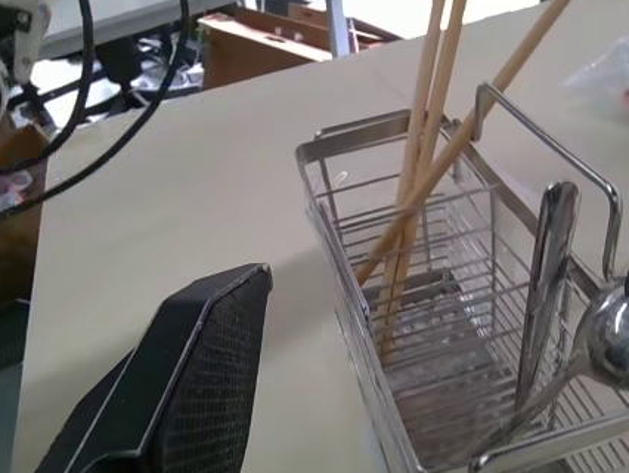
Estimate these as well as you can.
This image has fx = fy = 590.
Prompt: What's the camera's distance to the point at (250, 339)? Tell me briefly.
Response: Maybe 8.9cm.

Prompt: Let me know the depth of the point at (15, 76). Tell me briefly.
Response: 30.7cm.

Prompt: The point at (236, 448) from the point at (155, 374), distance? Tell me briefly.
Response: Looks like 2.1cm.

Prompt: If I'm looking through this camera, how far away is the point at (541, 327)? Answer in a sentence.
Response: That's 20.6cm.

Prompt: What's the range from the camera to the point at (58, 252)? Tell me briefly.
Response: Maybe 54.7cm.

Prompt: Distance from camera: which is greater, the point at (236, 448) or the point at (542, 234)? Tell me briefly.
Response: Looks like the point at (542, 234).

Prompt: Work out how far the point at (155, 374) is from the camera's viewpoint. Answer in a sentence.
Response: It's about 6.5cm away.

